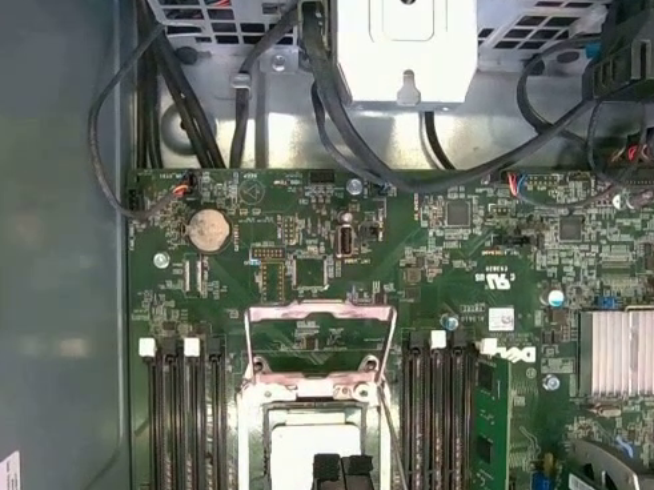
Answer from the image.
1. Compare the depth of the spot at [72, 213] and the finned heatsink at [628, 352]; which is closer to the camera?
spot at [72, 213]
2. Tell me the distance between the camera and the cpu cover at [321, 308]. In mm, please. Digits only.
254
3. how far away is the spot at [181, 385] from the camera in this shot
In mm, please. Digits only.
251
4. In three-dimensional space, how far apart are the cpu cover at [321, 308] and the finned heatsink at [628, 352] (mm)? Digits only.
152
